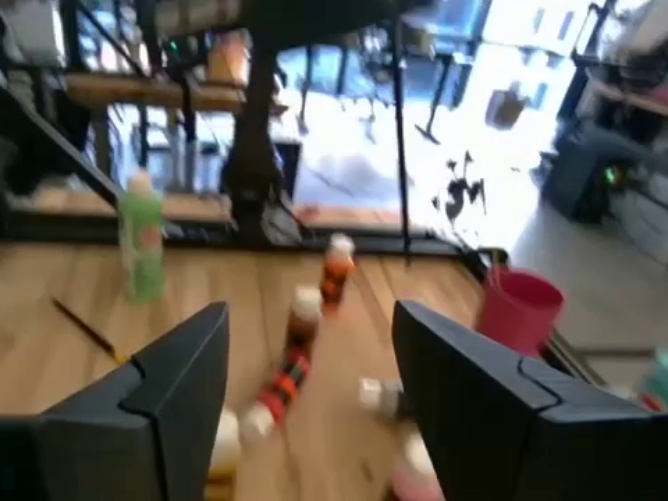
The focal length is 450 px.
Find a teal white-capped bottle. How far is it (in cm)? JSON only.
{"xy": [139, 203], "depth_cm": 50.9}
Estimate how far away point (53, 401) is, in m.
0.427
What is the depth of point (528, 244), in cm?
279.0
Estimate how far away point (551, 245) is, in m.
2.824
